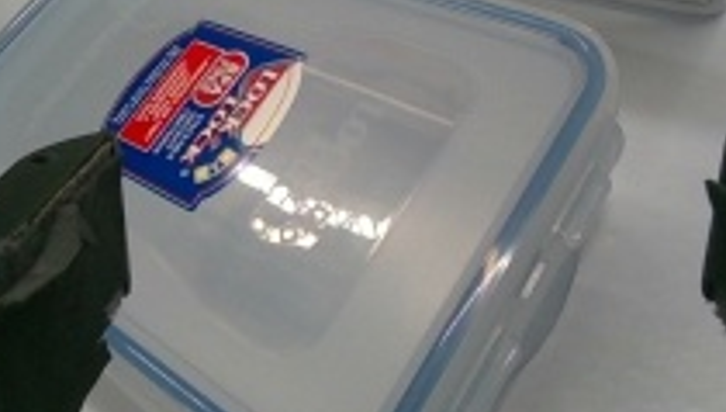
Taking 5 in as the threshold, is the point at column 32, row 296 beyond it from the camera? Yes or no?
No

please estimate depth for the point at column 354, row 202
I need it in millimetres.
171

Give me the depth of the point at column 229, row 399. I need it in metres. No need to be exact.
0.16

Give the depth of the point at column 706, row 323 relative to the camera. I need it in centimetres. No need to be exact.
21

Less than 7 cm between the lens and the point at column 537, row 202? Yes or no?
No

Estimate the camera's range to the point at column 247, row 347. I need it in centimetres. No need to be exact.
16

